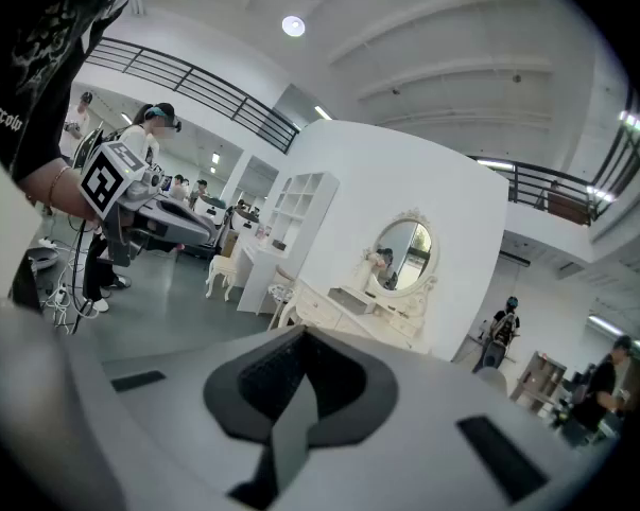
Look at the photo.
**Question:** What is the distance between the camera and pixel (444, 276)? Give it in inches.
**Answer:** Estimated at 36.2 in.

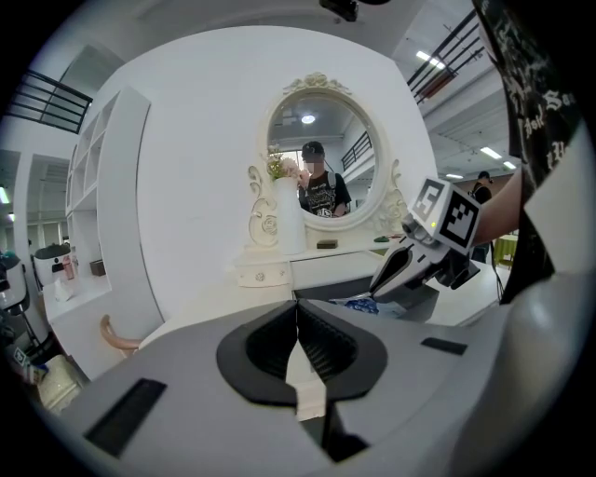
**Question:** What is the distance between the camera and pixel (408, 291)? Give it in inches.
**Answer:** Estimated at 6.2 in.

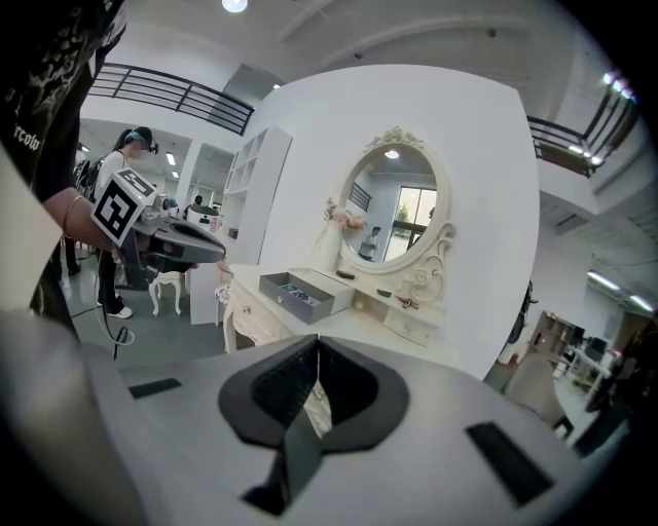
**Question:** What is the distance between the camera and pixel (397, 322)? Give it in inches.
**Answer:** Estimated at 18.1 in.

